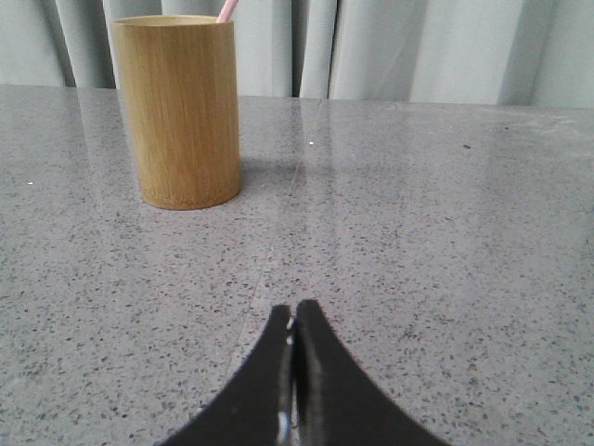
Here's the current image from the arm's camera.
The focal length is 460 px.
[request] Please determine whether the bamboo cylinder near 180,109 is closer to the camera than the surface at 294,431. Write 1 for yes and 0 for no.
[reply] 0
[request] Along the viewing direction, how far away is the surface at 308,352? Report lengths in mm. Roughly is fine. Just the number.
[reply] 88
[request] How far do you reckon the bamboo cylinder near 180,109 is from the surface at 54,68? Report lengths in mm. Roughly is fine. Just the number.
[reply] 508
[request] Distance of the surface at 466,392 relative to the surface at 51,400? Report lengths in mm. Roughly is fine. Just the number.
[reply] 173
